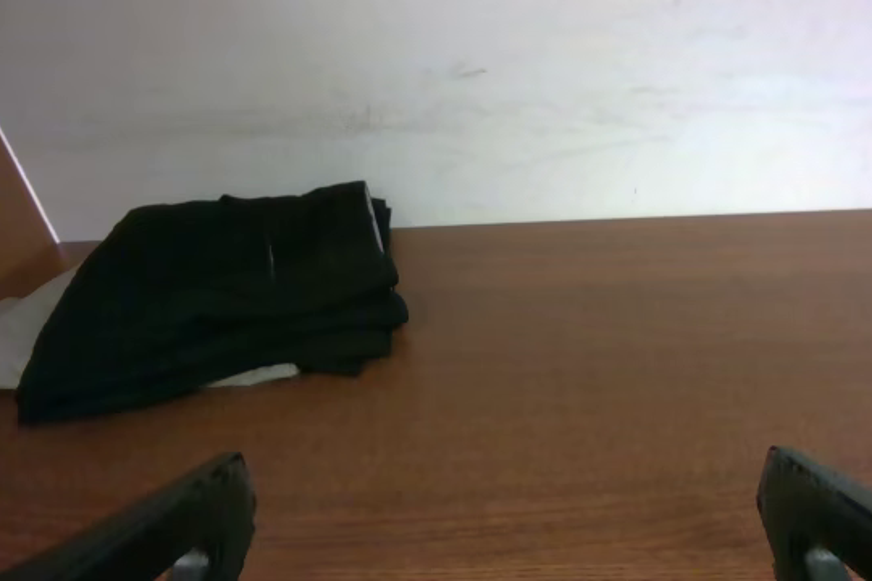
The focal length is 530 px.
Please report the left/right offset of the fabric at (226, 288) from the gripper. Answer: From here, 22.6 centimetres left.
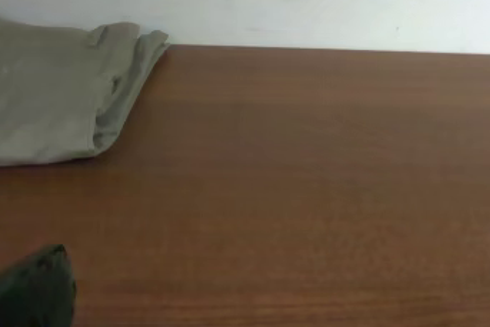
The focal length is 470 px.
Please report the left/right offset of the fabric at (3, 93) from the gripper. Answer: From here, 28.6 centimetres left.
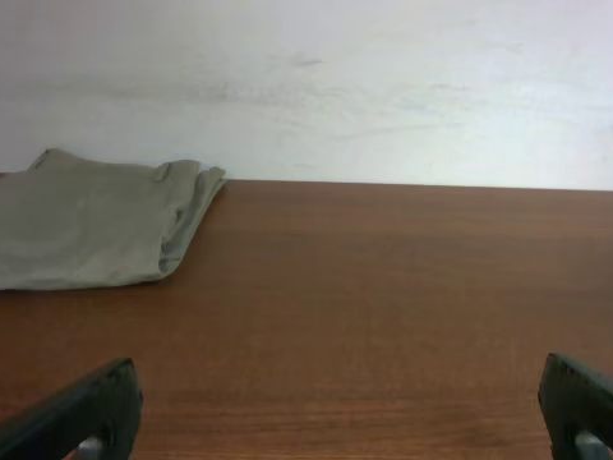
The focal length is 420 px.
Please report the left/right offset of the fabric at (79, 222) from the gripper. Answer: From here, 28.4 centimetres left.
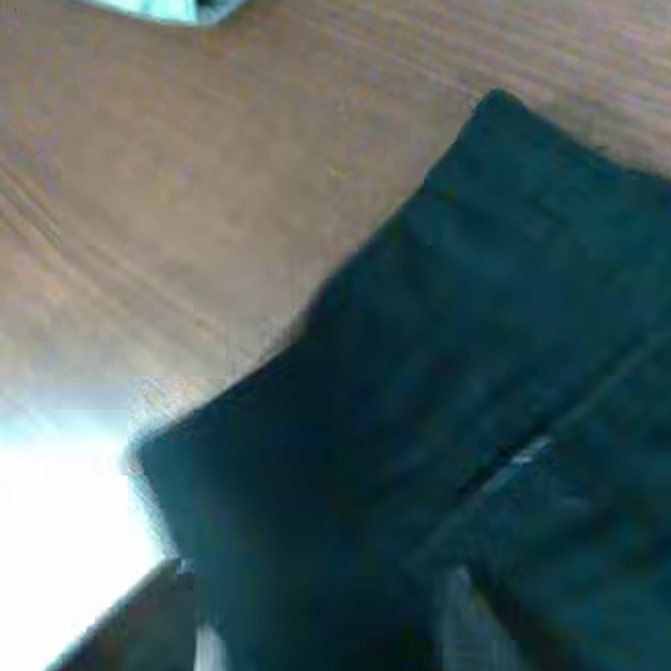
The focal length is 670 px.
Please report the left/right offset of the fabric at (616, 400) from the gripper. Answer: From here, 11.1 centimetres right.
